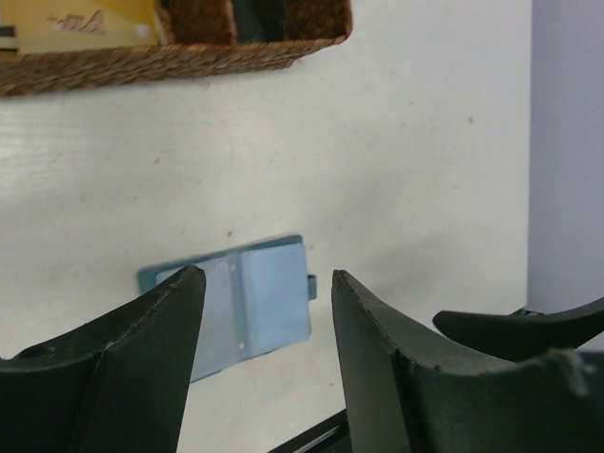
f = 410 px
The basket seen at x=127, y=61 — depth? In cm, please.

About 23.0 centimetres from the camera.

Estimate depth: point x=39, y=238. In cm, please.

About 25.9 centimetres from the camera.

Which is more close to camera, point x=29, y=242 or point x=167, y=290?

Point x=167, y=290.

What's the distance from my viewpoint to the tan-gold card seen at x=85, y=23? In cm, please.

Close to 25.4 centimetres.

